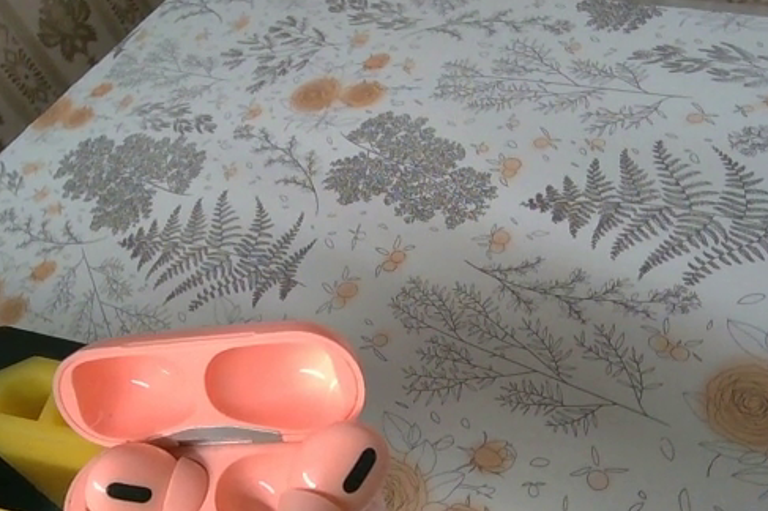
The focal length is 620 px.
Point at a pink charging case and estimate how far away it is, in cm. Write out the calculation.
Location: (284, 380)
Edge pixels: (81, 471), (384, 444)
Span in pixels = √((384 - 81)² + (471 - 444)²) = 304 px
Actual span ≈ 5.5 cm
Distance = focal length × actual span / span in pixels = 620 × 5.5 / 304 = 11.2 cm
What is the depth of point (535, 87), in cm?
42.3
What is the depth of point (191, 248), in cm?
43.4
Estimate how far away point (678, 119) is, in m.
0.372
